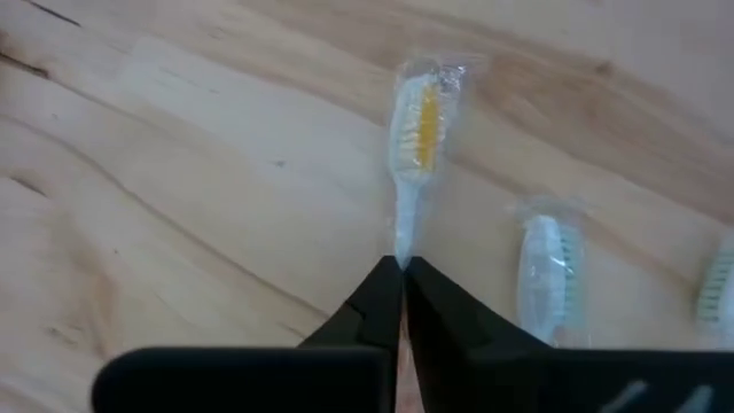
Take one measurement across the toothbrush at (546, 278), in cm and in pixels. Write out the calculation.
Physical size ~ 1.7 cm
Edges: (518, 278), (579, 278)
Apparent size = 579 - 518 = 61 px
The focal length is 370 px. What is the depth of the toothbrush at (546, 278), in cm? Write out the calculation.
Depth = focal length * physical size / apparent size = 370 * 1.7 / 61 = 10.3 cm
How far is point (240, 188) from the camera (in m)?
0.12
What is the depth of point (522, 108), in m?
0.12
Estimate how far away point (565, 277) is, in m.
0.11
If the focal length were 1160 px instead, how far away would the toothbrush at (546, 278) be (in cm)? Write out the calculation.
Depth = focal length * physical size / apparent size = 1160 * 1.7 / 61 = 32.3 cm
